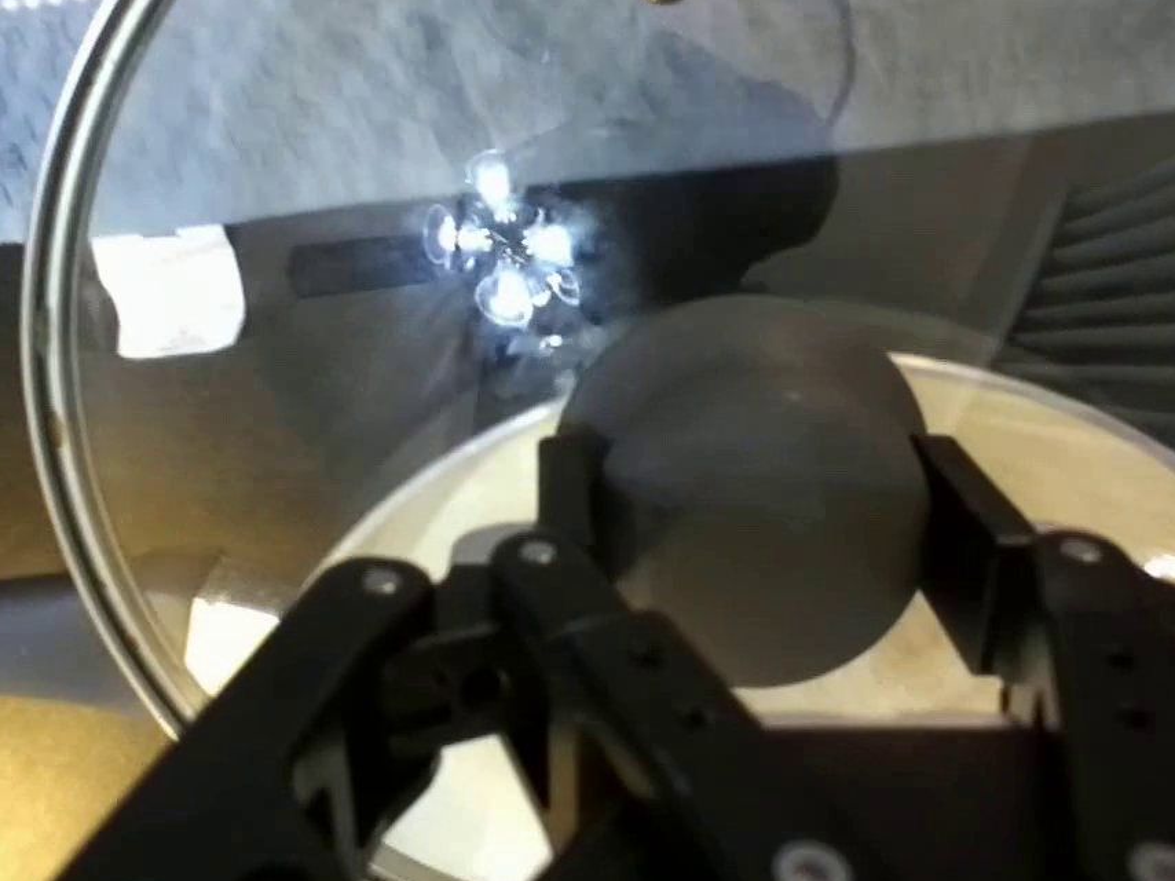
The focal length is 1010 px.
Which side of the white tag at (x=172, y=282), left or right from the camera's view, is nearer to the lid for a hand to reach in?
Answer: right
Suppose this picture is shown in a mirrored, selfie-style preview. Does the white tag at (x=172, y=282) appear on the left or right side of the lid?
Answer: right
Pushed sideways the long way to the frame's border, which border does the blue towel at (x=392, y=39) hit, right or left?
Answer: right
